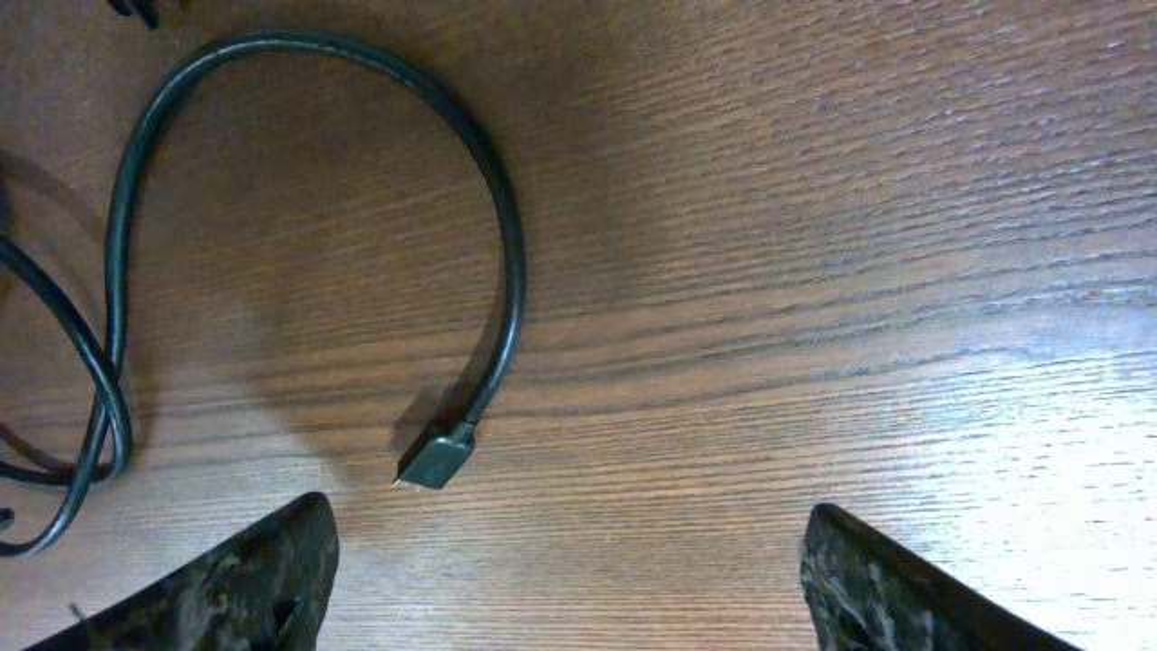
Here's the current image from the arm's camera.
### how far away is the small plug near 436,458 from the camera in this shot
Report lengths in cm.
17.8 centimetres.

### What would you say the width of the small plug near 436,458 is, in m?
0.015 metres.

